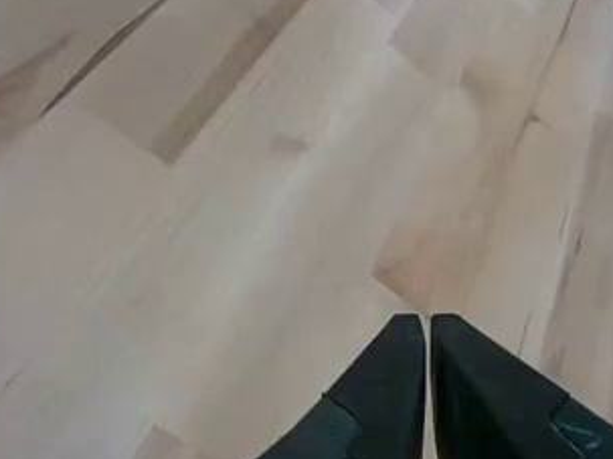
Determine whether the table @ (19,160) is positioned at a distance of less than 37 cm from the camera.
yes

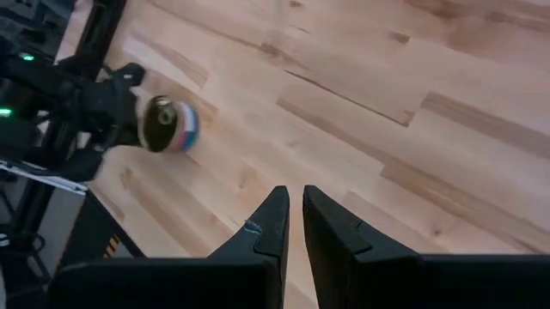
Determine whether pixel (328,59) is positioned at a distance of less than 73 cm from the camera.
yes

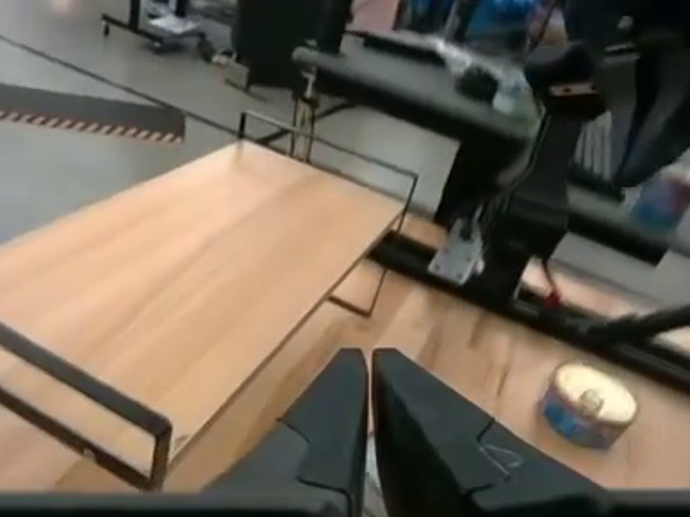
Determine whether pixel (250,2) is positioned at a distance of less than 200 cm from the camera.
no

